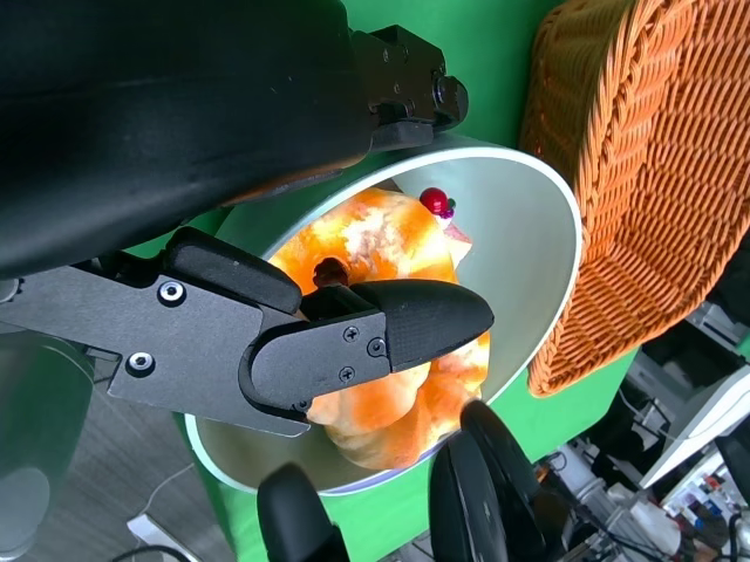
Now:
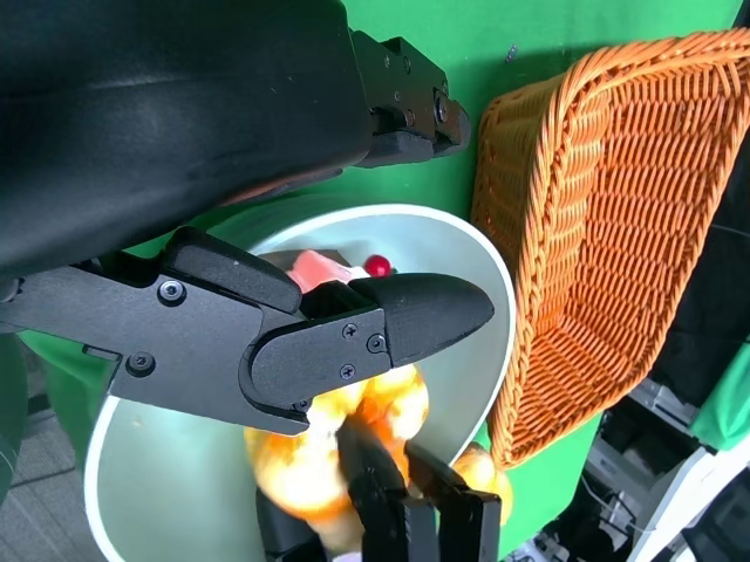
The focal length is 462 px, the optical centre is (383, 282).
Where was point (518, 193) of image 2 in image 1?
[574, 126]
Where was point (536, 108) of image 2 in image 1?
[602, 26]
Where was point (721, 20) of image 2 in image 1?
out of view
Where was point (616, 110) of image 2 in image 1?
[701, 11]
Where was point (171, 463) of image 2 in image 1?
hidden
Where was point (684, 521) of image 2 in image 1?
[719, 430]
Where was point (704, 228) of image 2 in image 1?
out of view
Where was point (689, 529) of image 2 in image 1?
[722, 437]
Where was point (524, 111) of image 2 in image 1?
[588, 28]
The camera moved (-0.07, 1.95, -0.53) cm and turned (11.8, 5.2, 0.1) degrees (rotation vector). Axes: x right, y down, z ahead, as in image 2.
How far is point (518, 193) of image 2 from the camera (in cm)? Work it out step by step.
In image 1: (574, 126)
Lens distortion: small
Without the rotation = (574, 126) rotated by (-11.8, -5.2, -0.1) degrees = (519, 229)
Disparity in y = 229 - 193 = 36 px
Pixels from centre = 229 - 282 = -53 px
Depth = (focal length · move down - pixels from centre · move ahead) / disparity = (462 · 1.95 - (-53) · (-0.53)) / 36 = (900.9 - 28.09) / 36 = 872.81 / 36 = 24.2 cm
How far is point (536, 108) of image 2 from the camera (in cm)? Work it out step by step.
In image 1: (602, 26)
Lens distortion: small
Without the rotation = (602, 26) rotated by (-11.8, -5.2, -0.1) degrees = (537, 145)
Disparity in y = 145 - 108 = 37 px
Pixels from centre = 145 - 282 = -137 px
Depth = (focal length · move down - pixels from centre · move ahead) / disparity = (462 · 1.95 - (-137) · (-0.53)) / 37 = (900.9 - 72.61) / 37 = 828.29 / 37 = 22.4 cm
